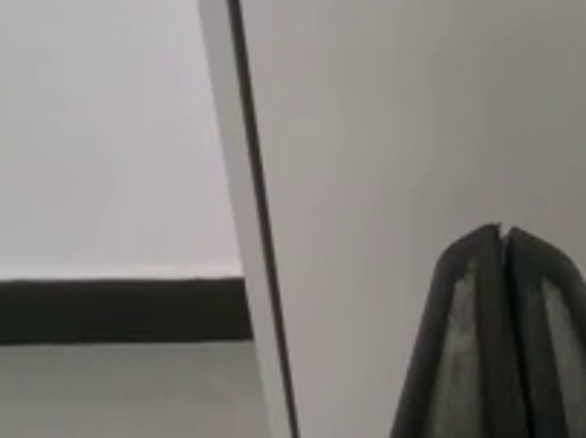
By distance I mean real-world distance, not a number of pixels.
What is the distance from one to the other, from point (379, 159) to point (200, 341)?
489 millimetres

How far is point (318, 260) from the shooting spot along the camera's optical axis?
344 millimetres

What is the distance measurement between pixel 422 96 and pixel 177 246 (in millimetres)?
451

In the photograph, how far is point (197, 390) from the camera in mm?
749

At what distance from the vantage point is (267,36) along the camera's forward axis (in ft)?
0.928

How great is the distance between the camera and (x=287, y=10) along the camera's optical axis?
27.7 cm

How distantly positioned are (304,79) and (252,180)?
0.134ft

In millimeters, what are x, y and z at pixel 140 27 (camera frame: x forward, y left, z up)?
(610, 90, 116)

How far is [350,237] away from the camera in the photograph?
1.106ft

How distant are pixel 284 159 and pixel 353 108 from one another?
30mm

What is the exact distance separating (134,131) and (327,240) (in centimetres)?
35.0

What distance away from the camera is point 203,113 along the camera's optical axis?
0.646 meters

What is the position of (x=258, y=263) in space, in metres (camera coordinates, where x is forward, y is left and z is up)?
(0.341, 0.011, -0.016)

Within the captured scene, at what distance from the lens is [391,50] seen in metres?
0.285

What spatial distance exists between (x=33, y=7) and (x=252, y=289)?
32.7cm

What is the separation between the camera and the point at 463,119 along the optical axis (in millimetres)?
302

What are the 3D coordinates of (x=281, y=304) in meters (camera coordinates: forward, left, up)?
(0.359, 0.003, -0.032)

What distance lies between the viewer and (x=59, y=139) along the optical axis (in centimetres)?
67.2
